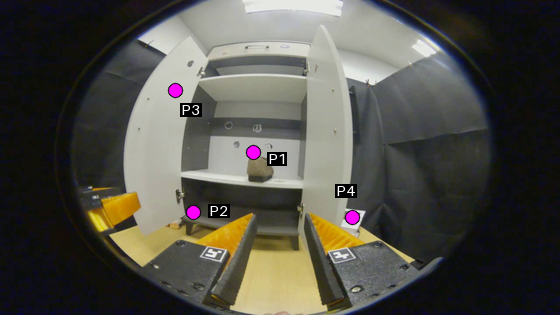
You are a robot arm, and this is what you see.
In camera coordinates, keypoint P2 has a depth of 456mm.
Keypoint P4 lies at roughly 623mm from the camera.
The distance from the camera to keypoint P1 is 719mm.
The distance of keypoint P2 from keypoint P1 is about 448mm.
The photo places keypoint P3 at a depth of 312mm.
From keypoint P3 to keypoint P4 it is 1011mm.
